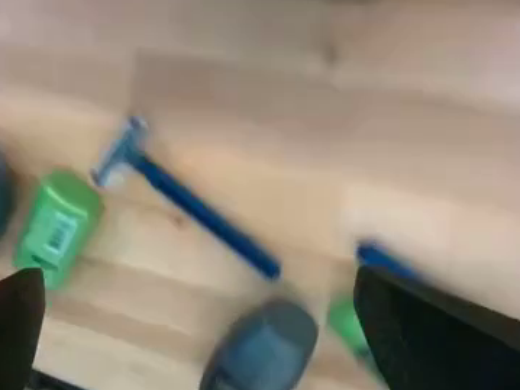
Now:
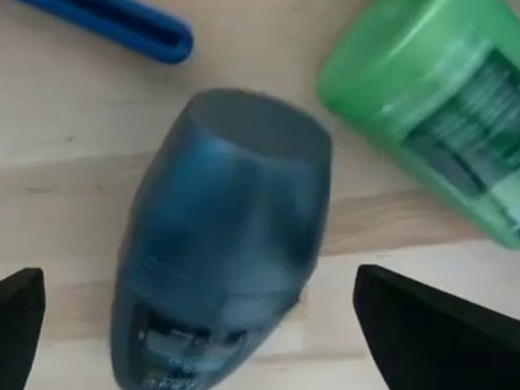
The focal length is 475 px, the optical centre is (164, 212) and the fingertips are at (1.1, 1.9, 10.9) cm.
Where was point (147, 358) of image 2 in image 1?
[216, 388]
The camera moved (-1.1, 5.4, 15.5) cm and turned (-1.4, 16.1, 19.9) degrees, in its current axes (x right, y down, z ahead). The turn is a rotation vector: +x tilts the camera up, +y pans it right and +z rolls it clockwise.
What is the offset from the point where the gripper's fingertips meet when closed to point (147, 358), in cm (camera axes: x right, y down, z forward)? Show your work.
Match in image 1: (216, 388)
Lens distortion: small, but the point shifts too little to triangulate reliably
Depth by eye ≈ 12.0 cm
Right of the camera = (x − centre x) × depth ÷ focal length = (147 − 164) × 12.0 ÷ 475 = -0.4 cm
Down from the camera = (y − centre y) × depth ÷ focal length = (358 − 212) × 12.0 ÷ 475 = 3.7 cm
From the fingertips = (right, down, depth) − fingertips = (-0.4, 3.7, 12.0) − (1.1, 1.9, 10.9) = (-1.5, 1.8, 1.1) cm
Is that point where the fingertips would close? no
